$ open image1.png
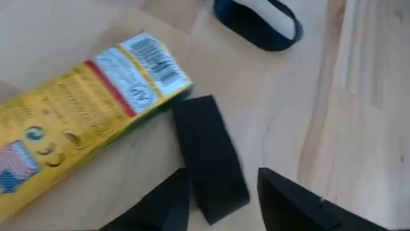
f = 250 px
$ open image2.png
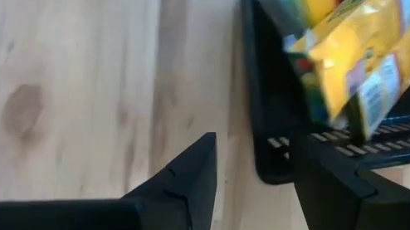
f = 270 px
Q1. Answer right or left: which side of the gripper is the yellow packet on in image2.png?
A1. right

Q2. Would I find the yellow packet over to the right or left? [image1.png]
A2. left

